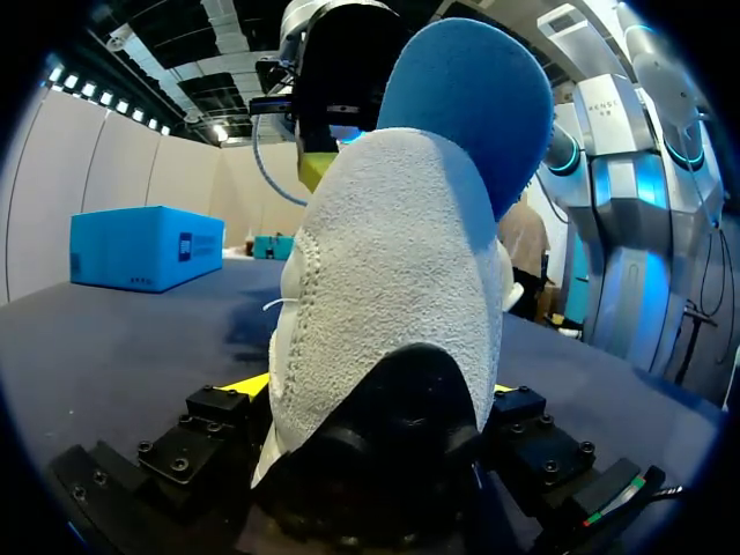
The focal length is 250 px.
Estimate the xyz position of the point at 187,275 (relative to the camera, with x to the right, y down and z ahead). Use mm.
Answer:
(-367, -15, 400)

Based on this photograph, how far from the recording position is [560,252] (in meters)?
2.095

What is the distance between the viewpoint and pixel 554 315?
5.044 ft

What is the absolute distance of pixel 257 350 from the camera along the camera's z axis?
0.190 meters

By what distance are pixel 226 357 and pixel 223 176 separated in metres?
2.779

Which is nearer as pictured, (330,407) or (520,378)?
(330,407)

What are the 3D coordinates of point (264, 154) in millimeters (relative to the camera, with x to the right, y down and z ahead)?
(-1092, -1355, 2147)

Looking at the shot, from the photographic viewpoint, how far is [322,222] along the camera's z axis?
60 mm

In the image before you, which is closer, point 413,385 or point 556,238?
point 413,385

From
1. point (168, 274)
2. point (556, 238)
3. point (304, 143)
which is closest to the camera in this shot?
point (304, 143)

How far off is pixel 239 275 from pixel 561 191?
0.863 metres

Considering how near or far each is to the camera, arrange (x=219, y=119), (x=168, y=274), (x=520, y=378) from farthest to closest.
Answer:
(x=219, y=119), (x=168, y=274), (x=520, y=378)

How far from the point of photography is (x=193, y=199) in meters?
2.001

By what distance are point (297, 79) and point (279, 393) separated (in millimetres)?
182

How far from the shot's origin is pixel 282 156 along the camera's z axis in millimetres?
2158

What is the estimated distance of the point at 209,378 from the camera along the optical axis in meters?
0.133

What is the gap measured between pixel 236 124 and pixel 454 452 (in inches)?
266.53

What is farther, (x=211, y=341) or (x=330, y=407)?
(x=211, y=341)

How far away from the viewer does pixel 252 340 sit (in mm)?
210

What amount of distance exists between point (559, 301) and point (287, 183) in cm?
306.4

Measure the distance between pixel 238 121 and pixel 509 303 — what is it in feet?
21.477

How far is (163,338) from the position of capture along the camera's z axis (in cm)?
16.5

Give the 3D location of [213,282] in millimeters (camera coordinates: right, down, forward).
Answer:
(-312, -1, 423)
